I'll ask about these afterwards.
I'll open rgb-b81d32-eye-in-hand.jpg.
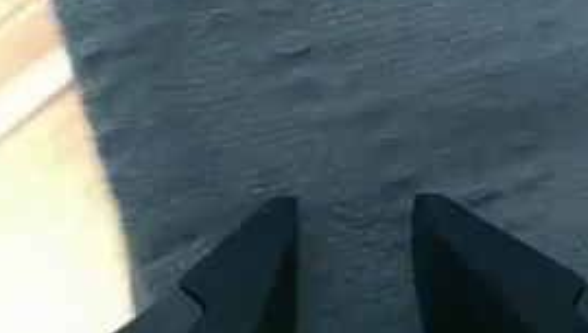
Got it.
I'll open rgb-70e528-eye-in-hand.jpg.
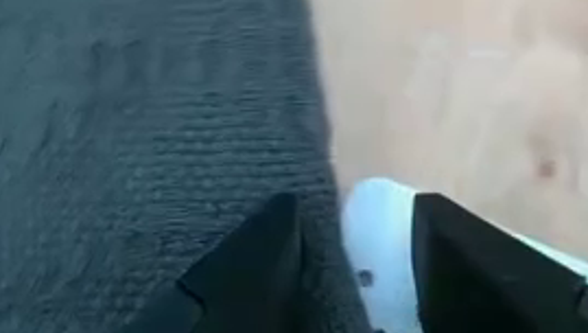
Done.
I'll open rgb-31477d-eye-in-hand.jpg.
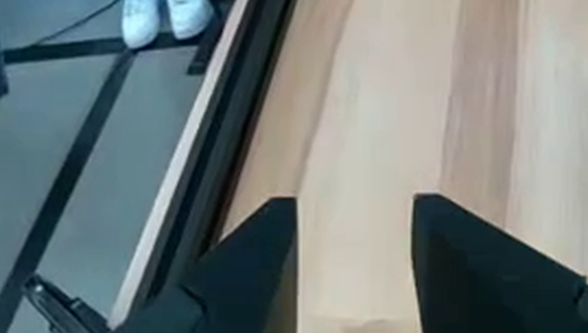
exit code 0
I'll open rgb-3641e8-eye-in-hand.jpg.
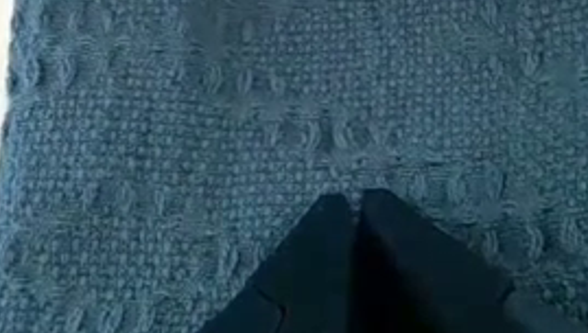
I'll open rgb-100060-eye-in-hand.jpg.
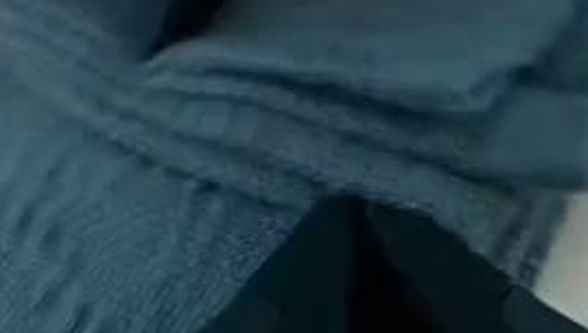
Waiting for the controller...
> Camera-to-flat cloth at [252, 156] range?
about 5.0 in
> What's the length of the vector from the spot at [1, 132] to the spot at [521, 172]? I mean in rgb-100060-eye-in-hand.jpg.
about 4.0 in
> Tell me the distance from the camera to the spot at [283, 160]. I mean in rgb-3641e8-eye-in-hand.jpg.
about 4.6 in
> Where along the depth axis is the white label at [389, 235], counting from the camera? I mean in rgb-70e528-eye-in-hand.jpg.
about 4.8 in
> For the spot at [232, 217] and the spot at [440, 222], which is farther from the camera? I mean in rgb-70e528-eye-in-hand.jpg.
the spot at [232, 217]
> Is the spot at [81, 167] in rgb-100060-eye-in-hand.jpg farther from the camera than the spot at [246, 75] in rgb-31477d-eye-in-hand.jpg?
no
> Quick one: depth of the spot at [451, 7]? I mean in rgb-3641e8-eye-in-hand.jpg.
about 4.8 in
